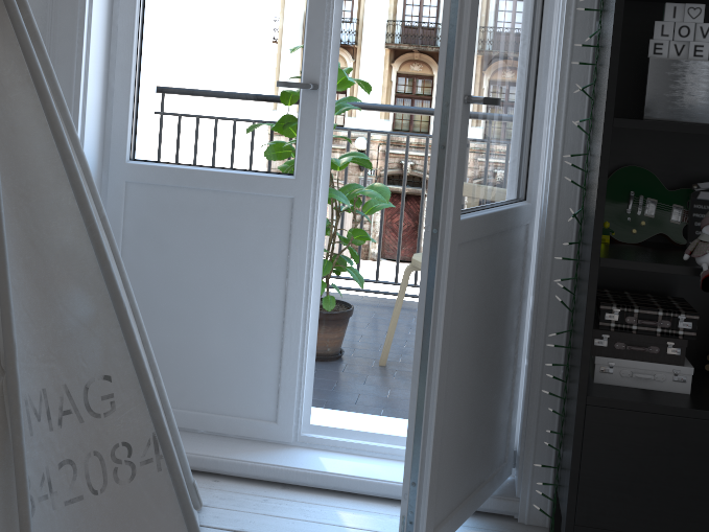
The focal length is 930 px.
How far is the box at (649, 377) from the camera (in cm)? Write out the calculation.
Opposite edges: (594, 374), (692, 376)
Physical span ≈ 23.2 cm
Span in the image = √((692 − 594)² + (376 − 374)²) = 98 px
Depth = focal length × physical span / span in the image = 930 × 23.2 / 98 = 220.2 cm
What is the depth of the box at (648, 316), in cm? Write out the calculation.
Opposite edges: (597, 307), (699, 318)
Physical span ≈ 24.0 cm
Span in the image = √((699 − 597)² + (318 − 307)²) = 103 px
Depth = focal length × physical span / span in the image = 930 × 24.0 / 103 = 216.7 cm
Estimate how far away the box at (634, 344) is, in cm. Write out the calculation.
Opposite edges: (593, 341), (686, 352)
Physical span ≈ 21.9 cm
Span in the image = √((686 − 593)² + (352 − 341)²) = 94 px
Depth = focal length × physical span / span in the image = 930 × 21.9 / 94 = 216.7 cm
